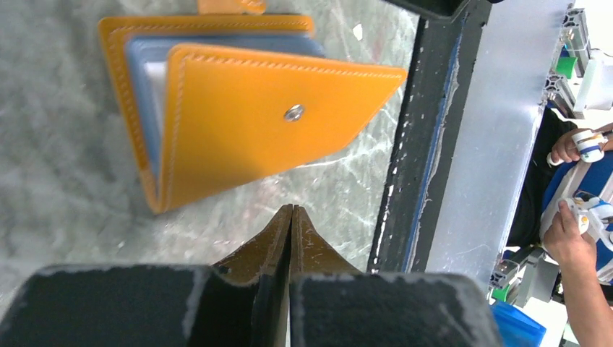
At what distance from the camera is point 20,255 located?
0.368ft

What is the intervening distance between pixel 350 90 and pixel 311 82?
0.075 ft

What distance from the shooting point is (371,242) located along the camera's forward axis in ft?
0.931

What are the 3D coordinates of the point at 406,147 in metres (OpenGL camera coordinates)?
(0.092, 0.026, -0.285)

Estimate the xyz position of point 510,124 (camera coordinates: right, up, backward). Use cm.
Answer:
(33.0, 8.2, -49.8)

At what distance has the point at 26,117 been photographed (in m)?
0.105

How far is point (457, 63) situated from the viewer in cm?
30.8

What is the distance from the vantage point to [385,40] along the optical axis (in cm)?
22.8

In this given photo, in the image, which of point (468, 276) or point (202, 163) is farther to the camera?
point (468, 276)

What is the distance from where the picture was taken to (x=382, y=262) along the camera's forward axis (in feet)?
1.000

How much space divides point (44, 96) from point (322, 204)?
162 mm

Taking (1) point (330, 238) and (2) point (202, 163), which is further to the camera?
(1) point (330, 238)

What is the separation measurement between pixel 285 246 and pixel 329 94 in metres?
0.066

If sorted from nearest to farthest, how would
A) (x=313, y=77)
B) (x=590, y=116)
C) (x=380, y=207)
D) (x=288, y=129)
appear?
(x=313, y=77) < (x=288, y=129) < (x=380, y=207) < (x=590, y=116)

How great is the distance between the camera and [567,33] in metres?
0.600

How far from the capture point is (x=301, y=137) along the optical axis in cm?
14.9

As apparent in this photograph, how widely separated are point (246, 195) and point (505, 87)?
0.435 meters
